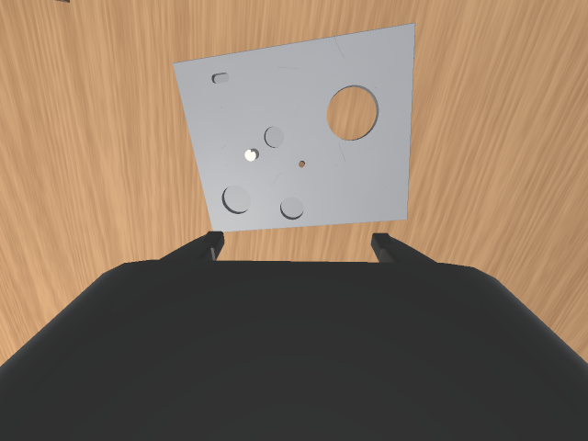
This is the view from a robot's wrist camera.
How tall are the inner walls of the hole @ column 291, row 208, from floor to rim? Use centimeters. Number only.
0.7

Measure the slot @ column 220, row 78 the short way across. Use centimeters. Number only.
0.6

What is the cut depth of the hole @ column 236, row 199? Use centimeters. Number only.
0.6

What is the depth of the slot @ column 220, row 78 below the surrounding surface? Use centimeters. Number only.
0.5

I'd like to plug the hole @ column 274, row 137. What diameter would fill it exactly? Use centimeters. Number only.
1.6

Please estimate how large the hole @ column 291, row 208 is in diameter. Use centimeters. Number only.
2.1

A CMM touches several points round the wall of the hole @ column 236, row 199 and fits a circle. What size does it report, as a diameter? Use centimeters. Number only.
2.6

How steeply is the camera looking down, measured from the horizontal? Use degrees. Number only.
69

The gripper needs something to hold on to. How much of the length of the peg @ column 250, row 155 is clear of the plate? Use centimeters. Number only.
1.1

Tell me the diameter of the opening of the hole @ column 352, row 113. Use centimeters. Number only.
3.8

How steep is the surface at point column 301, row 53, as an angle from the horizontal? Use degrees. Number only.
0

